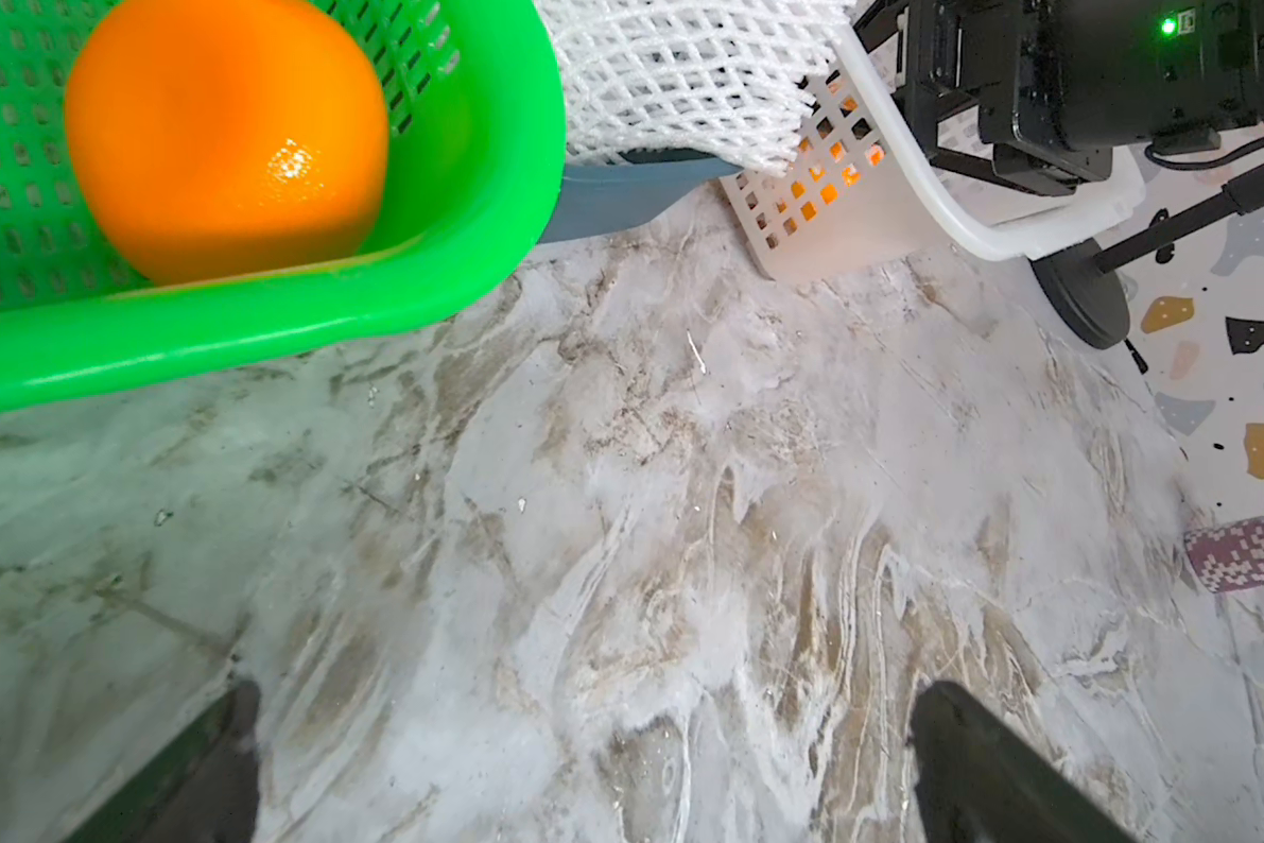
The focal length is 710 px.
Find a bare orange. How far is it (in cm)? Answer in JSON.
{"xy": [224, 98], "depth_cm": 15.4}
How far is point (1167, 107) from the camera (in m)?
0.23
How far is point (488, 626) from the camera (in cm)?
21.0
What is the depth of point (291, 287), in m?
0.12
